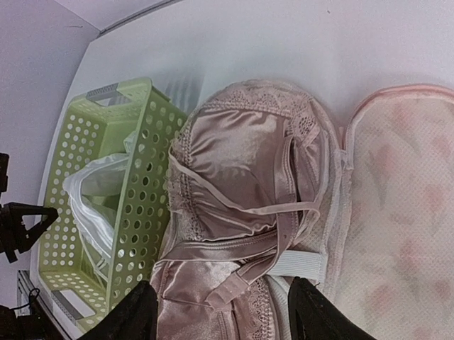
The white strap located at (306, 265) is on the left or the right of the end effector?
right
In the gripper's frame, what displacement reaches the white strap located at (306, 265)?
0.069 m to the right, 0.062 m down and 0.067 m forward
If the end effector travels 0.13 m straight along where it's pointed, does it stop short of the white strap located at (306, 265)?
no
